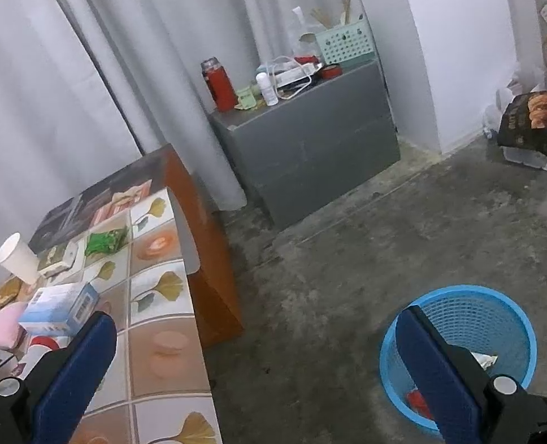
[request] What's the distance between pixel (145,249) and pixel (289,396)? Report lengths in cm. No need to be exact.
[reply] Around 48 centimetres.
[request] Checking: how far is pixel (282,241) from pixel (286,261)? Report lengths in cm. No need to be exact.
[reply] Around 11 centimetres.
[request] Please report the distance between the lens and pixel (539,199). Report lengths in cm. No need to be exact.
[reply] Around 83 centimetres.
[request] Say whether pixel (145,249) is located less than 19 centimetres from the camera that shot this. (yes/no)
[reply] No.
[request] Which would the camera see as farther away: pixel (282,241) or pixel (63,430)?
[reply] Pixel (282,241).
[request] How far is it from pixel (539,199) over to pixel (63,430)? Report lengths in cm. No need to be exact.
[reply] Around 116 centimetres.
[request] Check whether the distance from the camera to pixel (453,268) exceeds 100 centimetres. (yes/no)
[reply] No.
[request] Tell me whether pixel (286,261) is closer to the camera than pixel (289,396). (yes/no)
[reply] No.
